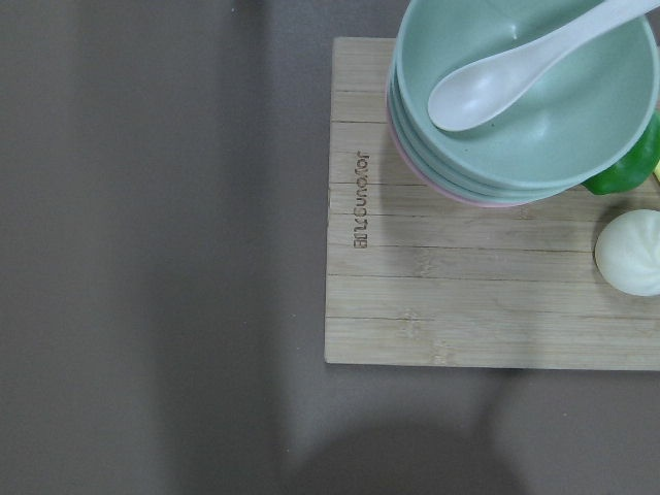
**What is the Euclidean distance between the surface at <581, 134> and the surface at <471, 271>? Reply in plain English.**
roughly 12.0 centimeters

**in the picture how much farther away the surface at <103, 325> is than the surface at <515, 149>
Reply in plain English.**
It's 6.6 centimeters farther away.

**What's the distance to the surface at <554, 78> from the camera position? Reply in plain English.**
Roughly 29.0 centimeters.

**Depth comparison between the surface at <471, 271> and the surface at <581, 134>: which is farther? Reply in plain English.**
That's the surface at <471, 271>.

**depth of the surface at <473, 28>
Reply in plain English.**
29.2 centimeters.

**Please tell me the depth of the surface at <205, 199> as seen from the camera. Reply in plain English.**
I'd estimate 35.9 centimeters.

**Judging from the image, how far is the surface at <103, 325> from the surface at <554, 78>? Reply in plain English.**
About 35.3 centimeters apart.

